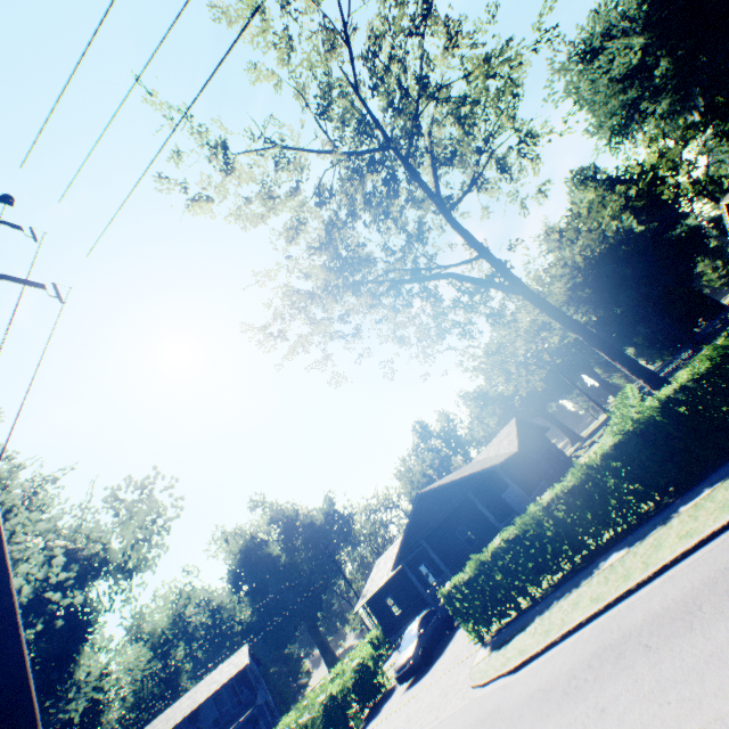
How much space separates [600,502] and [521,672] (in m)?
5.56

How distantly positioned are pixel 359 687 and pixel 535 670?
631 inches

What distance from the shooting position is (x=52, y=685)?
15664mm

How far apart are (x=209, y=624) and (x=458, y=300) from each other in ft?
272

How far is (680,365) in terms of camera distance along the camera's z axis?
43.2 meters

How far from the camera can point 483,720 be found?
28.6 feet

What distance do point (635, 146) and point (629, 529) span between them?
162ft

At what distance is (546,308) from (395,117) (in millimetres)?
10387

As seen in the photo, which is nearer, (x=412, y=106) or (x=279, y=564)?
(x=412, y=106)

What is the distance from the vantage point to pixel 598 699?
6.14m

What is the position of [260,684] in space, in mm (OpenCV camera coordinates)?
(-11706, 35884, 40938)

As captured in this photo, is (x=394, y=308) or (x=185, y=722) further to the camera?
(x=185, y=722)

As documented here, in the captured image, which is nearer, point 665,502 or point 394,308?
point 665,502

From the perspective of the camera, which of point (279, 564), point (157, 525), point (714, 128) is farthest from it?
point (279, 564)

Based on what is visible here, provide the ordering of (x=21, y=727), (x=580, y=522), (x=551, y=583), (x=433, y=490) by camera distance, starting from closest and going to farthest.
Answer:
1. (x=21, y=727)
2. (x=580, y=522)
3. (x=551, y=583)
4. (x=433, y=490)

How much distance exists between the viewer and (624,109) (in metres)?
40.8

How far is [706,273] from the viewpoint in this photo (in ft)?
256

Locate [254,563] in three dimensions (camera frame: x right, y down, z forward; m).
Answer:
(-22.32, 40.35, 74.00)

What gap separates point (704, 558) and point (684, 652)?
249cm

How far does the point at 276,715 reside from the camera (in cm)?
4019

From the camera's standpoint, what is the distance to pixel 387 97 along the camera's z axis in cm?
1454

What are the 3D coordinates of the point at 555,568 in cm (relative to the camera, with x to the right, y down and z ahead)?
(668, 716, 1276)

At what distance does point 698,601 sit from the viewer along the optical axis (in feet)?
20.3
